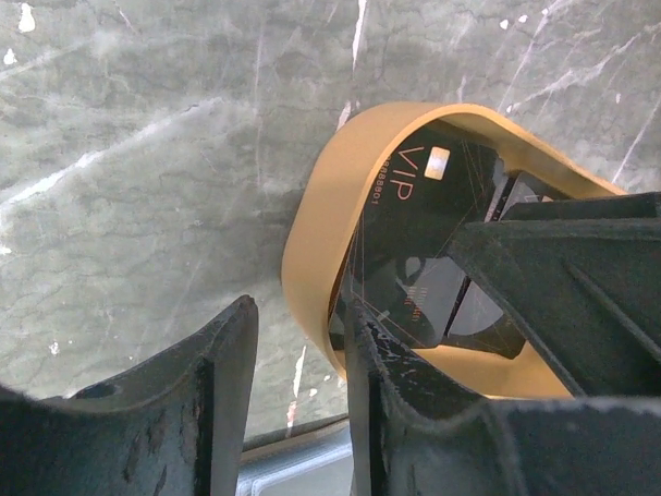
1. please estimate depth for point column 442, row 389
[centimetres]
7.8
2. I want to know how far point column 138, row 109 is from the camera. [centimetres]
14.1
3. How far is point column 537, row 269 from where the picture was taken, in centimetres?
13.7
